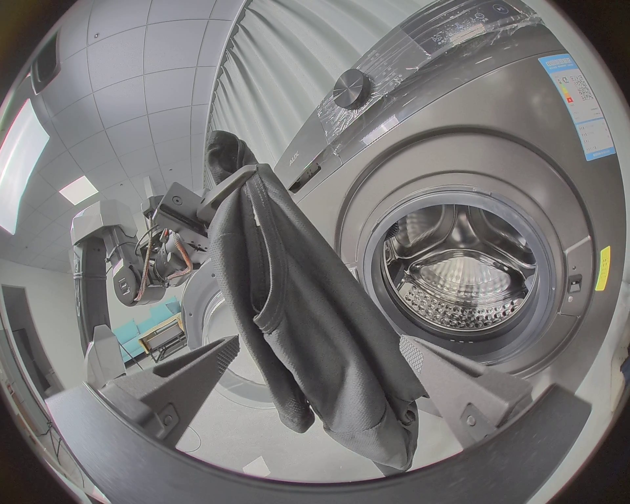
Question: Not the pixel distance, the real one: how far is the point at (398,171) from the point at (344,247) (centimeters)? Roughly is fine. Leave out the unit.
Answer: 19

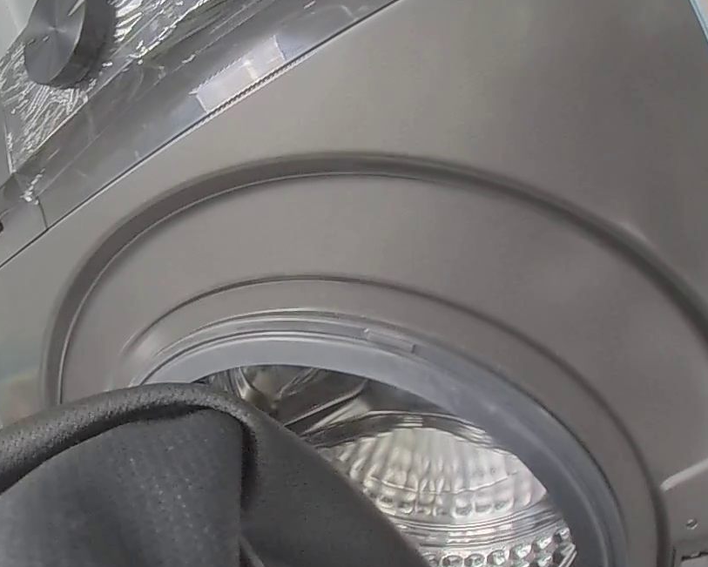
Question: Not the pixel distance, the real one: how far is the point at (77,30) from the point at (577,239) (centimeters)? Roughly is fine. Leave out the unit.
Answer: 22

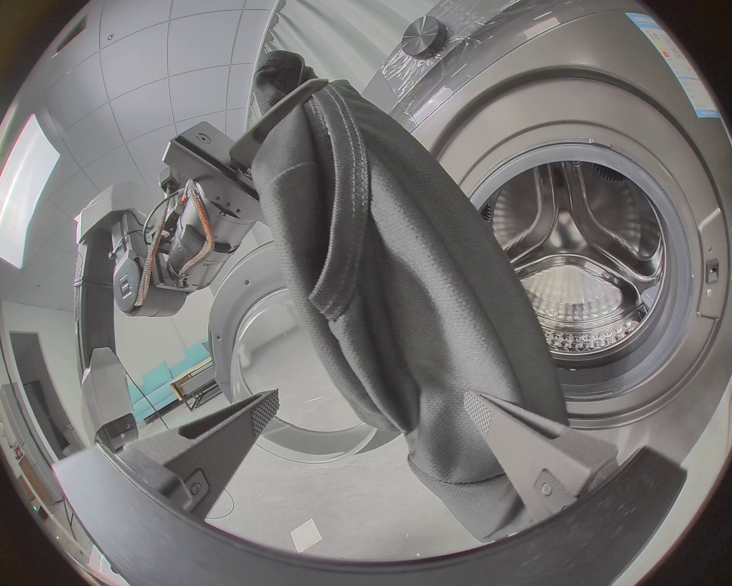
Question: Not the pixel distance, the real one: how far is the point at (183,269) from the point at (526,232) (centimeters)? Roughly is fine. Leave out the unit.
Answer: 60

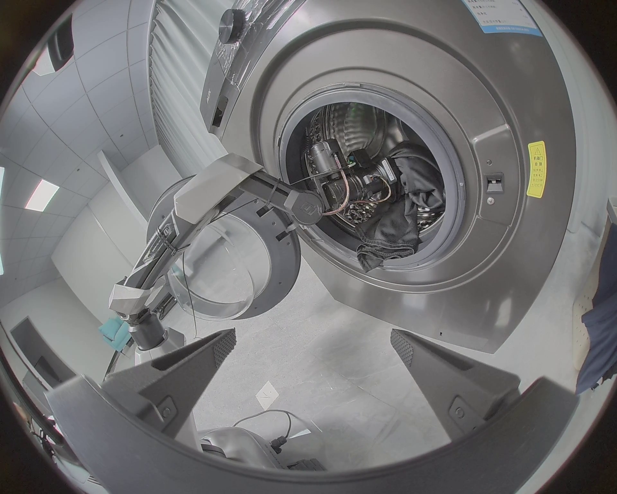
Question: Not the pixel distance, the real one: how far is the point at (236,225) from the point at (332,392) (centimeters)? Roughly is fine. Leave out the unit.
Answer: 57

